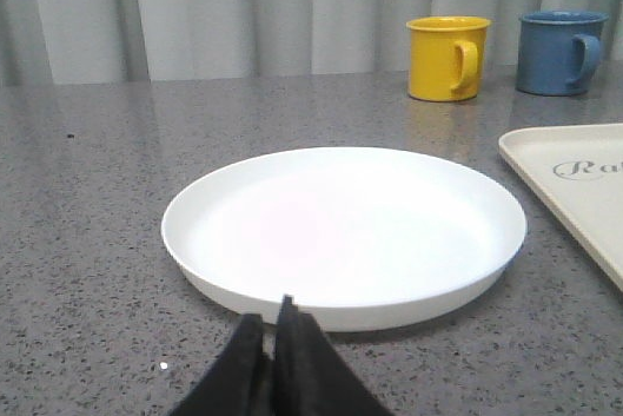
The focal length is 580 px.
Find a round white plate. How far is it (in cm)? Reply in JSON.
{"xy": [379, 237], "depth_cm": 31.0}
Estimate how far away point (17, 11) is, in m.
0.683
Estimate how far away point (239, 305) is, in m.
0.240
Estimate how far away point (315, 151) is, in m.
0.390
